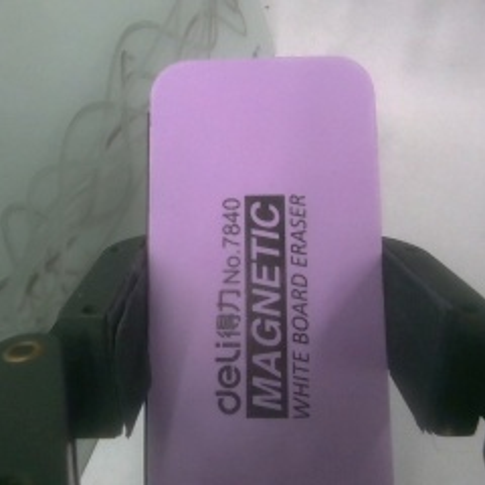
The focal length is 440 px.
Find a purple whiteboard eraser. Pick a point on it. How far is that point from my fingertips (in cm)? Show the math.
Where the fingertips would meet: at (255, 271), depth ≈ 11.4 cm
Purple whiteboard eraser: at (267, 401), depth ≈ 7.8 cm
Forward = object depth - fingertip depth = 7.8 - 11.4 = -3.6 cm
Right of the fingertips ≈ -0.1 cm
Down from the fingertips ≈ 2.1 cm
Distance = √(forward² + right² + down²) = √((-3.6)² + (-0.1)² + 2.1²) = 4.2 cm
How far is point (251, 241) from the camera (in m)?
0.080
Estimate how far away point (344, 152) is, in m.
0.082
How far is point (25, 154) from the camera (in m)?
0.111
